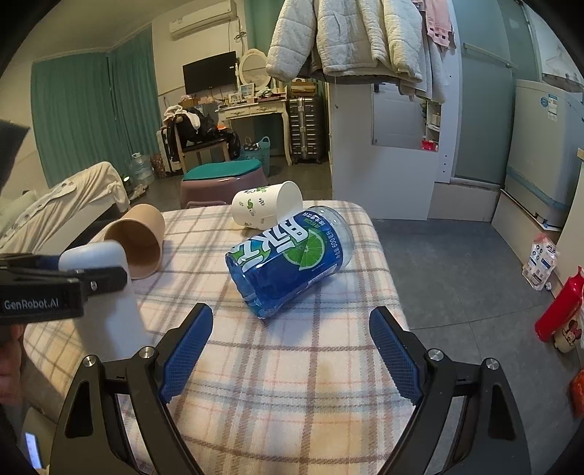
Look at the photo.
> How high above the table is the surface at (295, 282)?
Its height is 1.5 in.
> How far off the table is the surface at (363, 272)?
It's 0.0 in up.
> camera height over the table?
The camera is at 6.7 in.
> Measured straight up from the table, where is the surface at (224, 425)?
Its height is 0.0 in.
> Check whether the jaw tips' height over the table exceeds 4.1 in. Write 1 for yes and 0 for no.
0.
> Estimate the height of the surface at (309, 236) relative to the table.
It's 2.5 in up.
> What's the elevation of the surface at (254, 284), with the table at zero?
Its height is 2.1 in.
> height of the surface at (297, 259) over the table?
It's 2.1 in up.
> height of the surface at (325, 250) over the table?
Its height is 1.9 in.
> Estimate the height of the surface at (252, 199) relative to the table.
It's 2.0 in up.
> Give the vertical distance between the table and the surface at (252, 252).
It's 2.5 in up.
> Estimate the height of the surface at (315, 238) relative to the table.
It's 2.3 in up.
